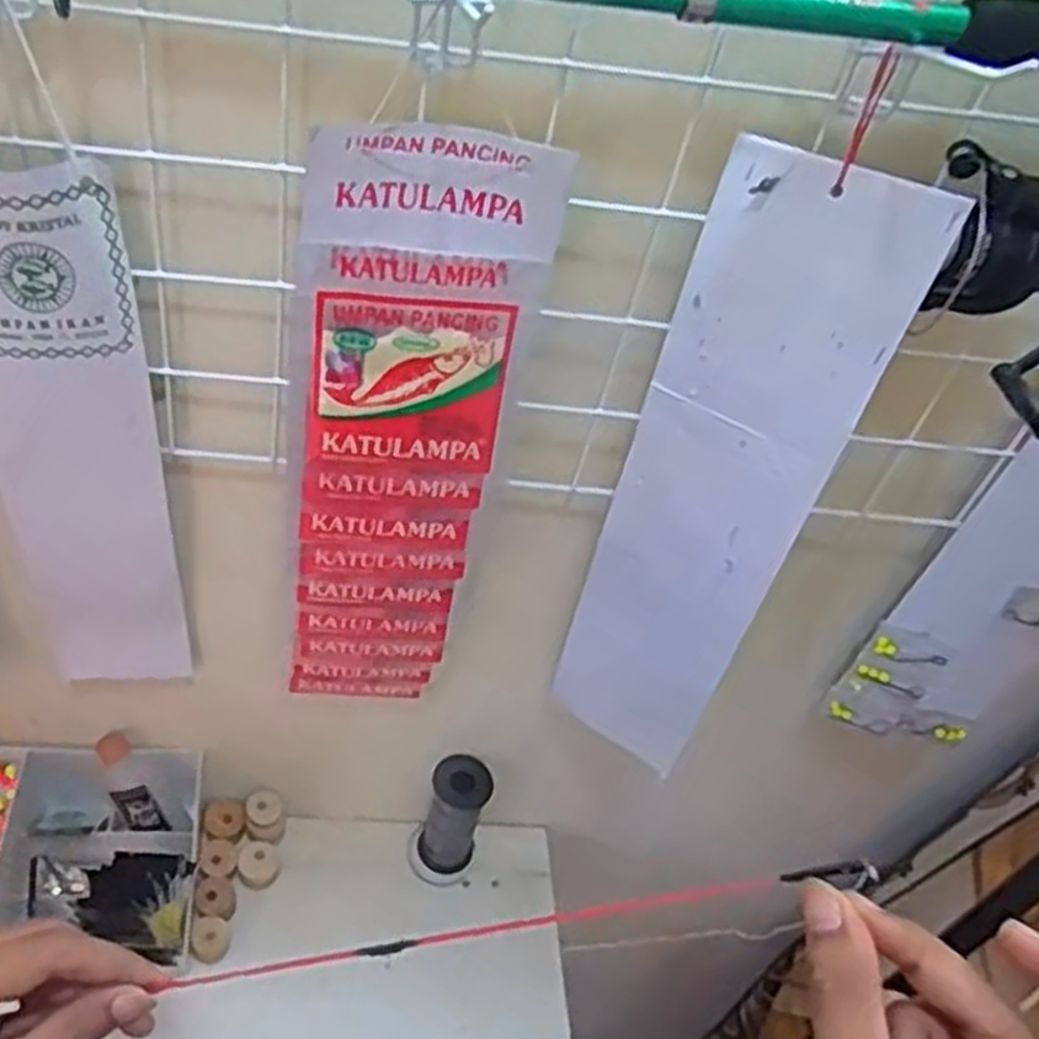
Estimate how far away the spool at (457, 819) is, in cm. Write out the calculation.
Edge pixels: (471, 754), (433, 884)
True size ≈ 11.6 cm
Apparent size = sqrt((471 - 433)^2 + (884 - 754)^2) = 135 px
Focal length ≈ 950 px
Distance from the camera = focal length * true size / apparent size = 950 * 11.6 / 135 = 81.6 cm
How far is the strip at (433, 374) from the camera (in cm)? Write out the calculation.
Edge pixels: (448, 126), (335, 697)
True size ≈ 33.4 cm
Apparent size = sqrt((448 - 335)^2 + (697 - 126)^2) = 582 px
Distance from the camera = focal length * true size / apparent size = 950 * 33.4 / 582 = 54.5 cm
